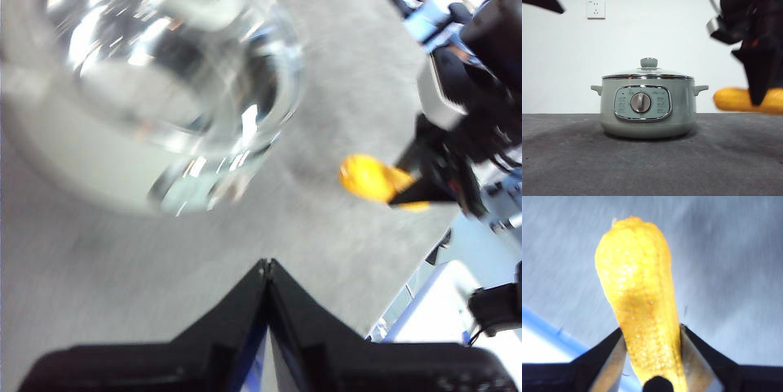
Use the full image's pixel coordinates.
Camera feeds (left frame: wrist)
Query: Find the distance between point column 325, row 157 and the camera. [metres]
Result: The depth is 0.536 metres.
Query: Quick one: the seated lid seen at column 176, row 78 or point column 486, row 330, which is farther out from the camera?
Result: Point column 486, row 330 is the farther one.
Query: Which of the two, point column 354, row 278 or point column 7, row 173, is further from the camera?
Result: The more distant is point column 354, row 278.
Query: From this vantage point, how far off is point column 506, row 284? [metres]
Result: The depth is 0.539 metres.
